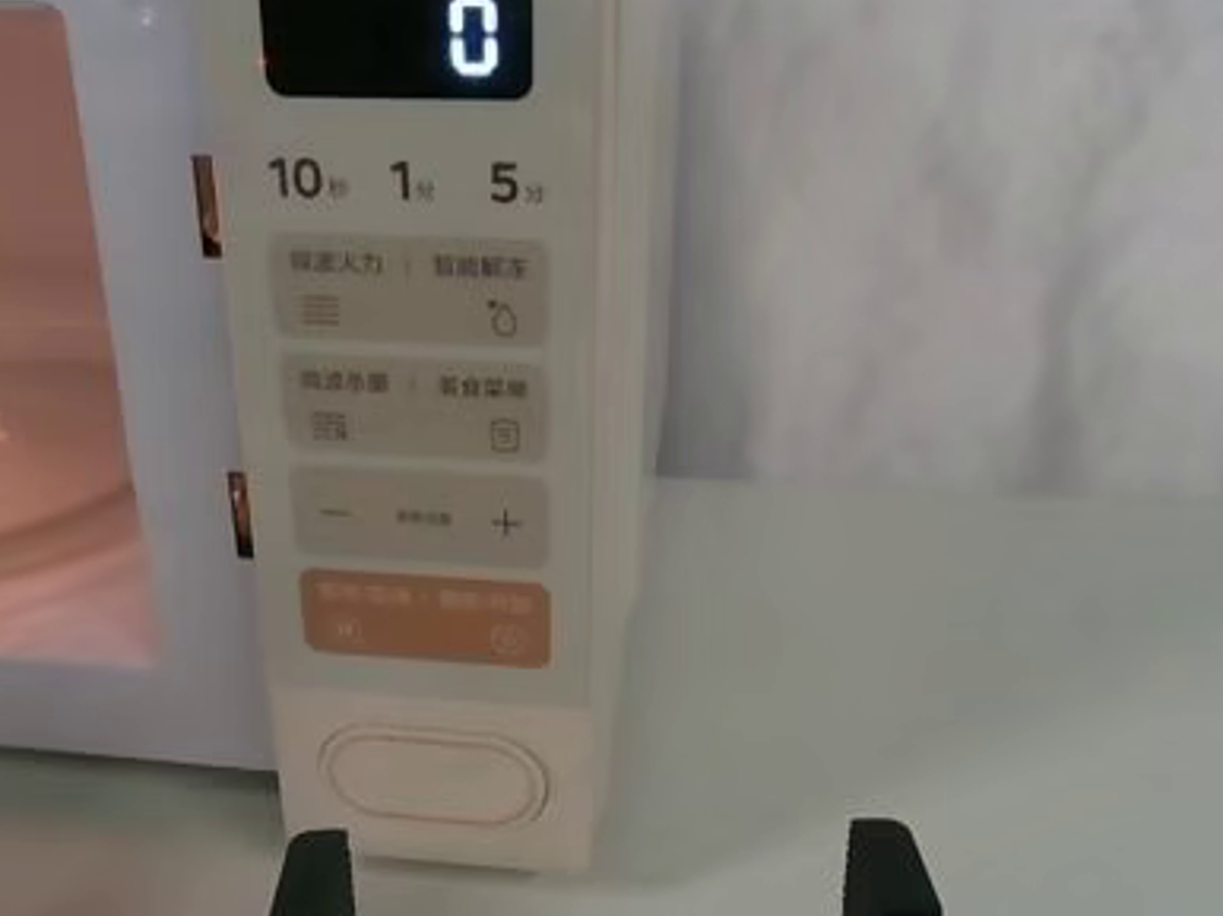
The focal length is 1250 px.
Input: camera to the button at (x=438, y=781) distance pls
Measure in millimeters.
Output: Roughly 310 millimeters.
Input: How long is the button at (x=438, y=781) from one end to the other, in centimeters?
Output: Roughly 5.6 centimeters.
